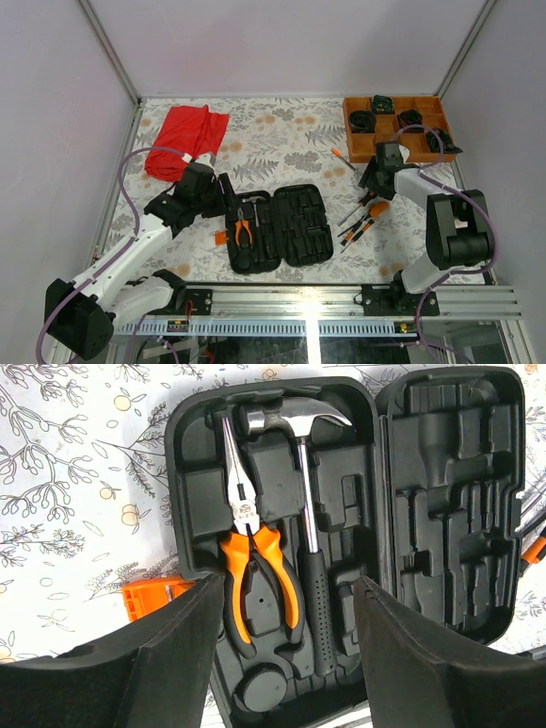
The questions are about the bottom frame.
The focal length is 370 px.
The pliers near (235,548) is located 9.3 centimetres from the end effector's fingertips.
